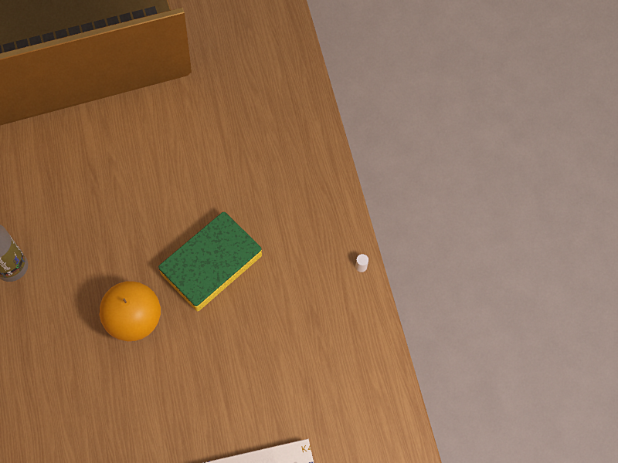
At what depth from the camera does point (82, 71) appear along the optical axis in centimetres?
117.7

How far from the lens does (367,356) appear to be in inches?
44.79

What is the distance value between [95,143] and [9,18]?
0.804 ft

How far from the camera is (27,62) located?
1107 millimetres

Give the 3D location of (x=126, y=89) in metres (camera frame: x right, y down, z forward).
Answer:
(-0.258, -0.201, 1.275)

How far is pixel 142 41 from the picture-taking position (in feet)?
3.77

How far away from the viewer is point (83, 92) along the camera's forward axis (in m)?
1.24

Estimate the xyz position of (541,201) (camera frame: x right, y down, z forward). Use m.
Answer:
(0.516, -0.066, 2.006)

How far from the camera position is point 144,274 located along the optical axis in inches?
46.33

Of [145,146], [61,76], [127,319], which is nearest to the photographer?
[127,319]

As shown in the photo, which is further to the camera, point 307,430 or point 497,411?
point 497,411

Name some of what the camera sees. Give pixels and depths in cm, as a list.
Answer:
- cap [361, 262]: 116.2 cm

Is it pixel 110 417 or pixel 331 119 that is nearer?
pixel 110 417

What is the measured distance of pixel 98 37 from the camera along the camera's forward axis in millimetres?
1102

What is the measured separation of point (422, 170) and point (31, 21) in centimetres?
98.7

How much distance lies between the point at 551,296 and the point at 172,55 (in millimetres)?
1056

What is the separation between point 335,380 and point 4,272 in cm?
43.8

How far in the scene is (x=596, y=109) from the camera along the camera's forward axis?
6.903 ft
